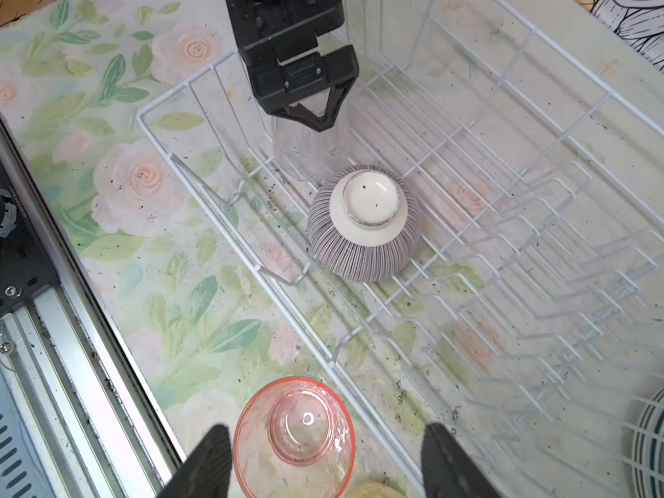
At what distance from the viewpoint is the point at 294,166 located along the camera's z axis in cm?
38.9

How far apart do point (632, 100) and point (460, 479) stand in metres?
0.554

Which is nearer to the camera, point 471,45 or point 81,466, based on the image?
point 81,466

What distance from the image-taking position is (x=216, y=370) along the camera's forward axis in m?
0.330

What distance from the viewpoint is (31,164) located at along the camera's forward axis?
38.5 centimetres

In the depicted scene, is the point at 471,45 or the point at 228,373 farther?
the point at 471,45

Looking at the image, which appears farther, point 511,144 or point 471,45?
point 471,45

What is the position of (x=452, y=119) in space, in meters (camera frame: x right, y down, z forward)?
(0.146, -0.147, 0.420)

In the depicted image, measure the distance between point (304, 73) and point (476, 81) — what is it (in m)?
0.317

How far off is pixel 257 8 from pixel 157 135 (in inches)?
10.11

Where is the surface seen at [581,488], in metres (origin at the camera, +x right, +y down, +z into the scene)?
(0.224, 0.200, 0.313)

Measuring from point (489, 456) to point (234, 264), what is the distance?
0.977 feet

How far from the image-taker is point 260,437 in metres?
0.314

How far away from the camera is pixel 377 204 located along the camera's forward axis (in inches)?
11.66

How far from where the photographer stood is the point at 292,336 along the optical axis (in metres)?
0.341

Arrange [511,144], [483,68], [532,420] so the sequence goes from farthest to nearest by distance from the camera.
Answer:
[483,68] > [511,144] > [532,420]

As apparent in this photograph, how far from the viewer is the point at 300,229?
37.2cm

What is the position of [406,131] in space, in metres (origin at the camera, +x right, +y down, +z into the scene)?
(0.088, -0.131, 0.413)

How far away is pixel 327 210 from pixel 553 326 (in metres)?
0.256

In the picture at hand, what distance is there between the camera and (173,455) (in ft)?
1.027

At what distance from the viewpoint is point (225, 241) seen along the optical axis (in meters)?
0.366

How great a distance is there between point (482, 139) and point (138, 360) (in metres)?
0.438

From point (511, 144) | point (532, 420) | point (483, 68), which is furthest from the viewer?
point (483, 68)
